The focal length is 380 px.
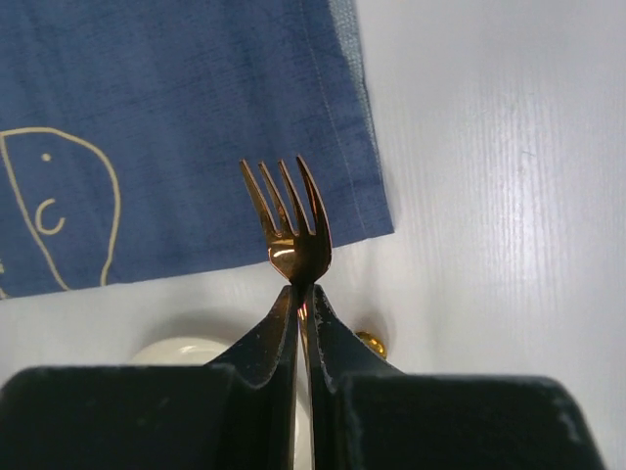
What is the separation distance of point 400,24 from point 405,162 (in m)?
0.085

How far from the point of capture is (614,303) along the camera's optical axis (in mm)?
261

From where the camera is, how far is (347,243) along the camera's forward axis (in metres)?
0.285

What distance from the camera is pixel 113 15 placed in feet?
0.905

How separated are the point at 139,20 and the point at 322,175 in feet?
0.566

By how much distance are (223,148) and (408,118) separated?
135 millimetres

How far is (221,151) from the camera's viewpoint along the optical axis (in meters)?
0.288

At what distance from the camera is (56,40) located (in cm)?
29.3

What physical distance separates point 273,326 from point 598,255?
254 mm

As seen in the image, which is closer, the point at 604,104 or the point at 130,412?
the point at 130,412

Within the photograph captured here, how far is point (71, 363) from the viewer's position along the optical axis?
1.335ft

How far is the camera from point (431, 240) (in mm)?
276

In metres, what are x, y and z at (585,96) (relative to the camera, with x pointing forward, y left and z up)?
(0.227, -0.163, 0.085)

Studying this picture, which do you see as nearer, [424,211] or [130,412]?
[130,412]

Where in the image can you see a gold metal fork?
(286, 222)

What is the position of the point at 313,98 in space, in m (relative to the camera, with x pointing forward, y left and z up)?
(0.257, 0.000, 0.094)

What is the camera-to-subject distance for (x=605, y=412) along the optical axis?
287 mm

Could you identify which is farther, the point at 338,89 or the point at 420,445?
the point at 338,89
